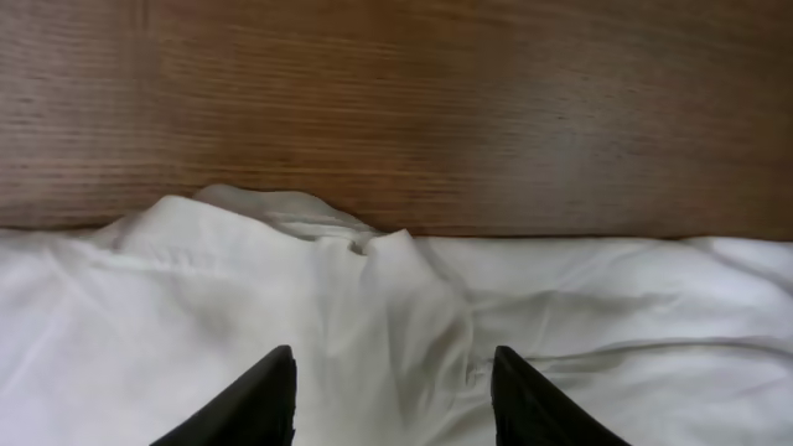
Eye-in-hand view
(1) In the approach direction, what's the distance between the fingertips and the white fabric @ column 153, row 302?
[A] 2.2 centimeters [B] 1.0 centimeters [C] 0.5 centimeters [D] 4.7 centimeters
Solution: D
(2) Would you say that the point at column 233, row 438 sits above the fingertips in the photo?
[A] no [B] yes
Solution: A
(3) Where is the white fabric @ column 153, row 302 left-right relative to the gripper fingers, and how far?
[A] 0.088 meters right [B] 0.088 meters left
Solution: B
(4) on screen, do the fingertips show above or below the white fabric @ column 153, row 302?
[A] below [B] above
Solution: A
